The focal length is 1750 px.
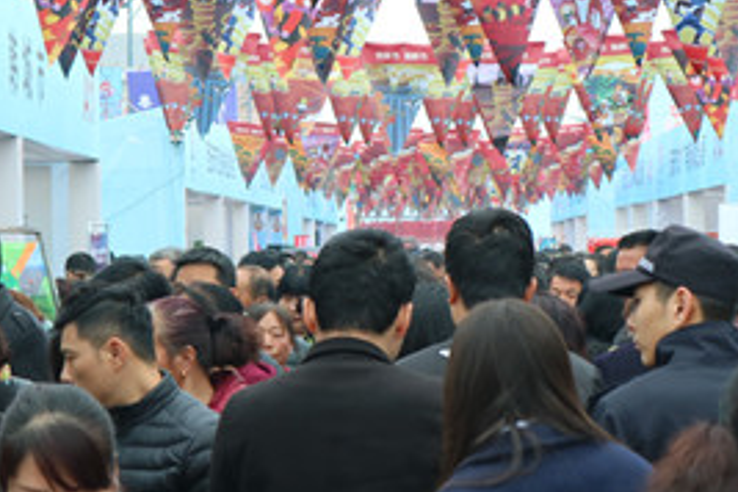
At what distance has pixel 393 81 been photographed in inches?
1006

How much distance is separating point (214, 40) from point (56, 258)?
6028mm

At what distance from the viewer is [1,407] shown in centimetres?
447

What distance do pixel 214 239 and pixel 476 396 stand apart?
3566 centimetres

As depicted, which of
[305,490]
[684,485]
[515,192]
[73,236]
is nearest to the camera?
[684,485]

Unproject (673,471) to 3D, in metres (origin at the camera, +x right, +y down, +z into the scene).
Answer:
(0.47, 0.35, 2.73)

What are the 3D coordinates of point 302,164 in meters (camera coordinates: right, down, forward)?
(-1.21, -1.49, 32.18)

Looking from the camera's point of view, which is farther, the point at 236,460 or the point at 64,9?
the point at 64,9

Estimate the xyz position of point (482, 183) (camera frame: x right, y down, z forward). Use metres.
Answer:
(3.35, -1.84, 51.84)

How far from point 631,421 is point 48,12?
31.9 feet

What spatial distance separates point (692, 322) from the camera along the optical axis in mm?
4699

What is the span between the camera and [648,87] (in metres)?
25.7

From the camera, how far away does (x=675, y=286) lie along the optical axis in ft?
15.4

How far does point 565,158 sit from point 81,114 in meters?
19.0

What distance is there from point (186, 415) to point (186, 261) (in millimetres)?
4535

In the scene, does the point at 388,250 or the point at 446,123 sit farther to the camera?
the point at 446,123

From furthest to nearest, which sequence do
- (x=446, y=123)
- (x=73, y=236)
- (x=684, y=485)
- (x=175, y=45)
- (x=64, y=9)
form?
(x=446, y=123) > (x=73, y=236) > (x=175, y=45) > (x=64, y=9) > (x=684, y=485)

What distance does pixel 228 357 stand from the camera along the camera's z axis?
5841mm

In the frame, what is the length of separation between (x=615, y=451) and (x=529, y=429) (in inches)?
6.8

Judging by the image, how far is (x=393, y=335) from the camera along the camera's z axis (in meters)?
4.42

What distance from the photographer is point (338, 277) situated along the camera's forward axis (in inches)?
169

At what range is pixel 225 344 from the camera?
19.1ft

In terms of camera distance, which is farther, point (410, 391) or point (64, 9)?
point (64, 9)
